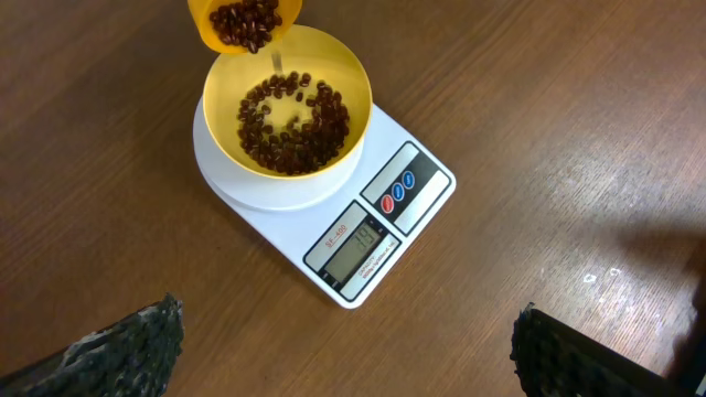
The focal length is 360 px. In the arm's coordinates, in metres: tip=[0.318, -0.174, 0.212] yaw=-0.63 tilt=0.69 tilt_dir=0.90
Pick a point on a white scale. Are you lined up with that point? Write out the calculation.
White scale: at (342, 220)
Going straight down, the gripper lands at: (341, 296)
Gap right in the picture: about -0.001 m
Gap up in the picture: about 0.064 m
Picture right, in the arm's axes = (cos(yaw), sin(yaw)) = (cos(-0.63), sin(-0.63)) = (0.808, -0.589)
Picture up, in the arm's axes = (-sin(yaw), cos(yaw)) = (0.589, 0.808)
Move = gap right * picture right + gap up * picture up = -0.001 * (0.808, -0.589) + 0.064 * (0.589, 0.808) = (0.037, 0.052) m
New position = tip + move = (0.318, -0.174) + (0.037, 0.052) = (0.355, -0.122) m
Length of the move = sqrt(0.037^2 + 0.052^2) = 0.064 m
Lined up (within 0.02 m)? 0.064 >= 0.02, so no
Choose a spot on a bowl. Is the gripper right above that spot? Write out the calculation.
Bowl: at (317, 55)
Going straight down, the gripper lands at: (341, 296)
Gap right in the picture: about -0.024 m
Gap up in the picture: about 0.189 m
Picture right, in the arm's axes = (cos(yaw), sin(yaw)) = (cos(-0.63), sin(-0.63)) = (0.808, -0.589)
Picture up, in the arm's axes = (-sin(yaw), cos(yaw)) = (0.589, 0.808)
Move = gap right * picture right + gap up * picture up = -0.024 * (0.808, -0.589) + 0.189 * (0.589, 0.808) = (0.092, 0.167) m
New position = tip + move = (0.318, -0.174) + (0.092, 0.167) = (0.410, -0.007) m
Length of the move = sqrt(0.092^2 + 0.167^2) = 0.191 m
Lined up (within 0.02 m)? 0.191 >= 0.02, so no
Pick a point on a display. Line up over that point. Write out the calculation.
Display: at (354, 251)
Going straight down, the gripper lands at: (341, 296)
Gap right in the picture: about 0.010 m
Gap up in the picture: about 0.037 m
Picture right, in the arm's axes = (cos(yaw), sin(yaw)) = (cos(-0.63), sin(-0.63)) = (0.808, -0.589)
Picture up, in the arm's axes = (-sin(yaw), cos(yaw)) = (0.589, 0.808)
Move = gap right * picture right + gap up * picture up = 0.010 * (0.808, -0.589) + 0.037 * (0.589, 0.808) = (0.030, 0.024) m
New position = tip + move = (0.318, -0.174) + (0.030, 0.024) = (0.348, -0.150) m
Length of the move = sqrt(0.030^2 + 0.024^2) = 0.038 m
Lined up already (within 0.02 m)? 0.038 >= 0.02, so no
